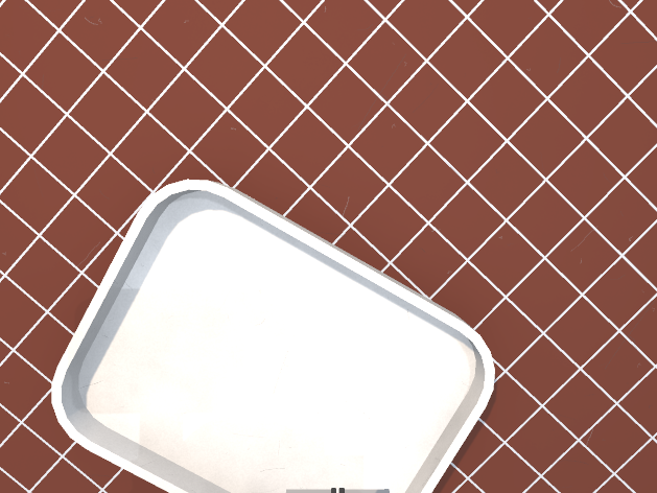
Prompt: Distance of the tray @ (264, 365) from the lens?
A. 23.9 inches B. 16.6 inches C. 11.5 inches D. 8.0 inches
Response: D

Prompt: Pixel (315, 335) from the tray @ (264, 365), distance?
A. 1.5 inches B. 1.0 inches C. 2.3 inches
Response: B

Prompt: What is the true 3D distance from pixel (508, 416) to pixel (14, 416)?
A. 4.1 inches B. 18.6 inches C. 8.7 inches
Response: C

Prompt: What depth would a depth sensor at the camera report for pixel (3, 301)?
A. 5.7 inches B. 11.7 inches C. 8.1 inches D. 3.9 inches
Response: C

